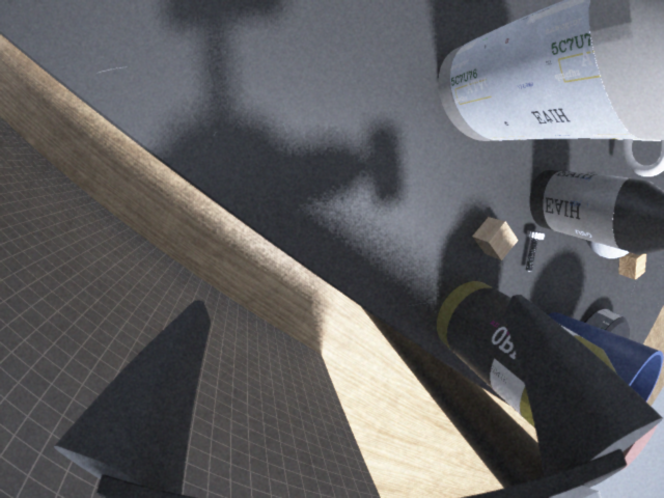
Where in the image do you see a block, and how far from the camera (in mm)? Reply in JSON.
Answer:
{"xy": [495, 238], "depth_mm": 207}

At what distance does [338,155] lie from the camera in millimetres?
192

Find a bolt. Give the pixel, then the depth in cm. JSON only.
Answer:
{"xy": [532, 247], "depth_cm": 23.1}

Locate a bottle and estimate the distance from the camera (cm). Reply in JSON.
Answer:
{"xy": [562, 75], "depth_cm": 10.3}

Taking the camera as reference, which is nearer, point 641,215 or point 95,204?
point 641,215

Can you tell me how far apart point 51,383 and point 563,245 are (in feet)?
1.984

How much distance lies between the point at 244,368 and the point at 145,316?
0.257 metres

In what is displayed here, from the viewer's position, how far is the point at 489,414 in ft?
1.617

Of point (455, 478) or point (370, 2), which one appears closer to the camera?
point (370, 2)

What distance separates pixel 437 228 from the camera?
0.712ft

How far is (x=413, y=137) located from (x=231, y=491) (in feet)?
1.634

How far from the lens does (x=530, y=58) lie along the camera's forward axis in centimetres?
11.5

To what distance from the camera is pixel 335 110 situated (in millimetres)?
185

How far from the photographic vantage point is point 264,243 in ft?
3.455

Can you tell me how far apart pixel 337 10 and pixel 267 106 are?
7.5cm

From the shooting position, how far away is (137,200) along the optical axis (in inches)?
36.63

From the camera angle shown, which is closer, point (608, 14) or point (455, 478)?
point (608, 14)

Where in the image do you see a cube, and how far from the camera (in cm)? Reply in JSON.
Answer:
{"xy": [632, 265], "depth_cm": 26.3}

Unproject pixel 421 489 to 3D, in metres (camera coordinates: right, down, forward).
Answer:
(0.512, 1.370, 1.558)

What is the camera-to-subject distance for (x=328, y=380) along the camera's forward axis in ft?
3.334

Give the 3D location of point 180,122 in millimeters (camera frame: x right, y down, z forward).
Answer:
(-85, -70, 168)
